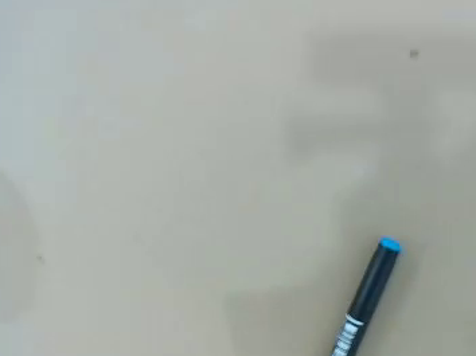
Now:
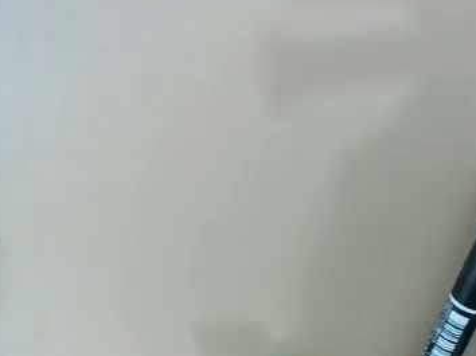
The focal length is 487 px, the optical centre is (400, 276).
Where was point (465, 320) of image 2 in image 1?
[355, 329]
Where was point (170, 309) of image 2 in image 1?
[165, 320]
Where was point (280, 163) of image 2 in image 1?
[248, 228]
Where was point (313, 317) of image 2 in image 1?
[261, 330]
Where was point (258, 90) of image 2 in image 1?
[239, 183]
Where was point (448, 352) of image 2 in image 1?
[345, 351]
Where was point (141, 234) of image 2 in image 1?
[153, 266]
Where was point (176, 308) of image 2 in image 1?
[170, 319]
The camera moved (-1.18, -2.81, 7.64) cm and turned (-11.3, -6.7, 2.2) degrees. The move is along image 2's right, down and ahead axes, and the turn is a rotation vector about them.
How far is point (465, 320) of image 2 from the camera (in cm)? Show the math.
Match in image 1: (355, 329)
Lens distortion: small
With the camera's turn undone = (355, 329) rotated by (11.3, 6.7, -2.2) degrees = (412, 233)
Parallax in y = 233 - 320 = -87 px
Pixels from centre = 233 - 276 = -43 px
Depth = (focal length * move down - pixels from centre * move ahead) / parallax = (487 * (-2.81) - (-43) * 7.64) / (-87) = (-1368.47 - (-328.52)) / (-87) = -1039.95 / (-87) = 12.0 cm
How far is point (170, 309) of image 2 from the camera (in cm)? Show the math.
Match in image 1: (165, 320)
Lens distortion: too large to triangulate
Depth ≈ 13.8 cm
